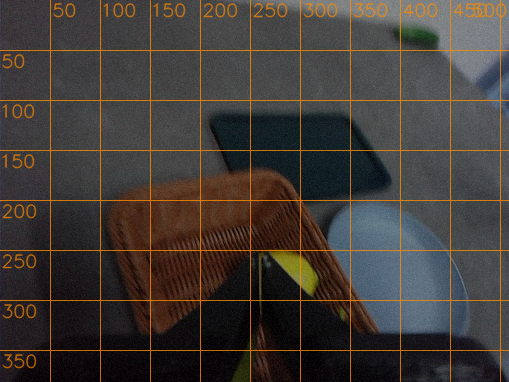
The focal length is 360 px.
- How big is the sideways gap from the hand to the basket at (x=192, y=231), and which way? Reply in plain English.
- It's 7.3 cm left.
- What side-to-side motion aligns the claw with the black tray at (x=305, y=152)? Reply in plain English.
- It's 6.8 cm right.
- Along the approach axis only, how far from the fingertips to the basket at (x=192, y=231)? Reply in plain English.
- 23.1 cm forward.
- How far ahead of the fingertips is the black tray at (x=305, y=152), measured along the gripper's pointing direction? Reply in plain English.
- Approx. 41.3 cm.
